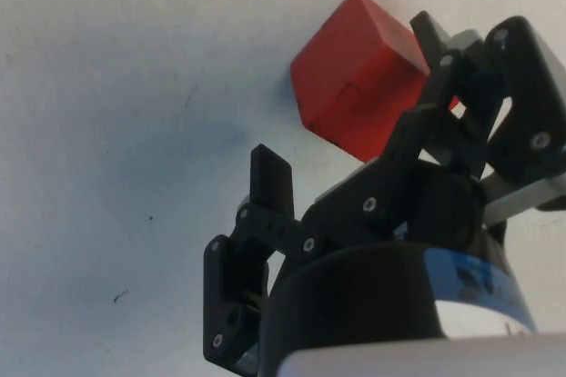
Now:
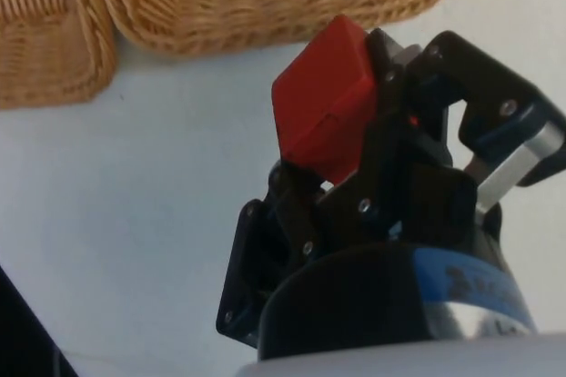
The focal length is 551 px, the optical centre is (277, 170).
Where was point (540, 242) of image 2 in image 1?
[516, 237]
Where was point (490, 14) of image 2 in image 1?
out of view
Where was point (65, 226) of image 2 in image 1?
out of view
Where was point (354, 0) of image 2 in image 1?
out of view
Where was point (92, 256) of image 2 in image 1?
out of view
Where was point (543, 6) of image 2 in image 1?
out of view
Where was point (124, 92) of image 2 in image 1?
out of view
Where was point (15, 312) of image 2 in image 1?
out of view
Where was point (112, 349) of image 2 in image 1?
out of view
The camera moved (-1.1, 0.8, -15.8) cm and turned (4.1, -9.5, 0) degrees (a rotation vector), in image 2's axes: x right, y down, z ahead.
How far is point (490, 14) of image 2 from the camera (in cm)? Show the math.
Match in image 1: out of view, so can't triangulate
Depth ≈ 37.1 cm
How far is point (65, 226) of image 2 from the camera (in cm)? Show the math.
Match in image 1: out of view, so can't triangulate
Depth ≈ 50.0 cm
